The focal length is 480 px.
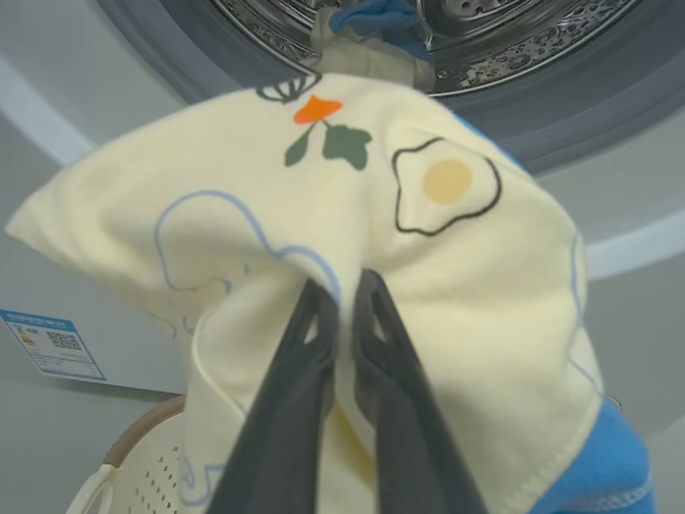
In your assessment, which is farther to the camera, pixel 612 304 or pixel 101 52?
pixel 612 304

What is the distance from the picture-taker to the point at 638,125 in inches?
9.17

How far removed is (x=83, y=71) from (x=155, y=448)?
26.9cm

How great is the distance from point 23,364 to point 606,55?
21.97 inches

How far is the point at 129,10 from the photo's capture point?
199 millimetres

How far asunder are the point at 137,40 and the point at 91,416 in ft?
1.245

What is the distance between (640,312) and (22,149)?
0.379 meters

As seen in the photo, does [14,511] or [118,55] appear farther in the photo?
[14,511]

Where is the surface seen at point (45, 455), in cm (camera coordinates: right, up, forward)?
(-26.3, -17.6, 43.8)

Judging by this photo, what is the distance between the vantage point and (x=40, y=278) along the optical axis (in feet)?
1.091

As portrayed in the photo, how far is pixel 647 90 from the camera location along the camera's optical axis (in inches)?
8.52

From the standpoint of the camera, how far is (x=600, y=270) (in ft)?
0.955

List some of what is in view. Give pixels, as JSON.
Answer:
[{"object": "garment", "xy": [325, 206]}]

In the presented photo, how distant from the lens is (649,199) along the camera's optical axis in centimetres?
26.4

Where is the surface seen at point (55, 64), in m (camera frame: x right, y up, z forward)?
(-0.137, 0.092, 0.221)

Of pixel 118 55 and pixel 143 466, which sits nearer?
pixel 118 55

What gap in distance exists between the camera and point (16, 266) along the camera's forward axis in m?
0.325

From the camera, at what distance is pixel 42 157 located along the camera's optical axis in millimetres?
244
